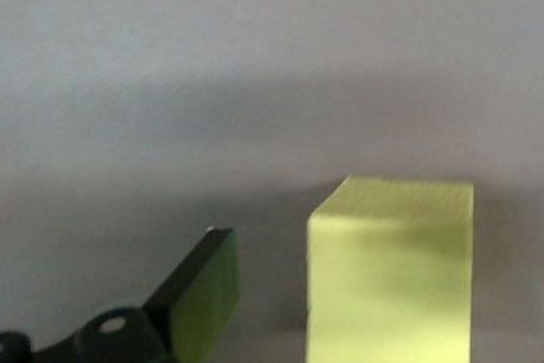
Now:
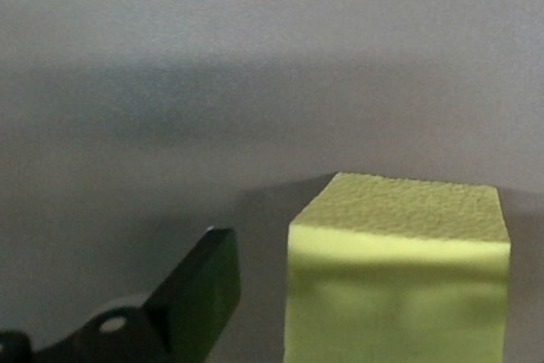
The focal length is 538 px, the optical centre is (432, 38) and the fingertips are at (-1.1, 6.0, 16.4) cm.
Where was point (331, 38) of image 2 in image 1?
[332, 57]
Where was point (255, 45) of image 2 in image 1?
[267, 66]
